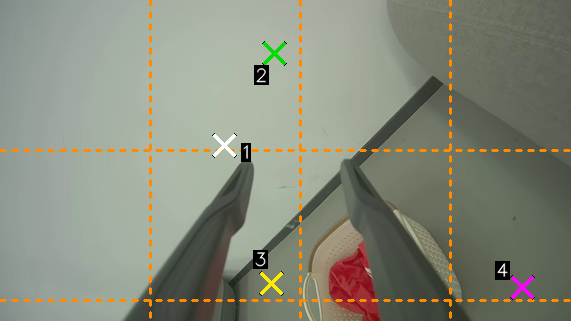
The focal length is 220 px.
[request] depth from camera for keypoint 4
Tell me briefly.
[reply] Roughly 32.2 cm.
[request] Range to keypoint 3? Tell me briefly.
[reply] Depth: 95.3 cm.
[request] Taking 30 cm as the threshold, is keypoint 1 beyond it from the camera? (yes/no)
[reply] Yes.
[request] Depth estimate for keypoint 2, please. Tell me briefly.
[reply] Maybe 48.8 cm.
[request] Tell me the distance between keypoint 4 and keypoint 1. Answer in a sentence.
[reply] My estimate is 68.1 cm.
